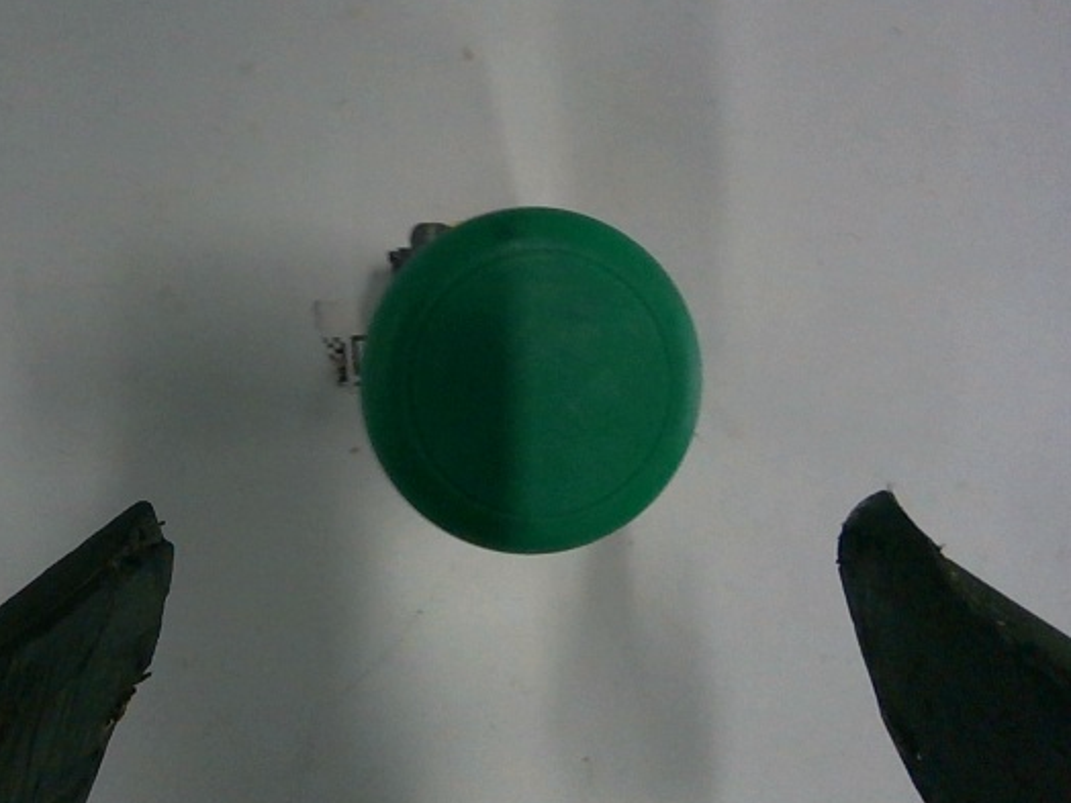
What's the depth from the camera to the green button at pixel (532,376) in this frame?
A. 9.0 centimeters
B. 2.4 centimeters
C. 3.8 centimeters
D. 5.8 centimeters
A
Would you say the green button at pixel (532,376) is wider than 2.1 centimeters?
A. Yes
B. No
A
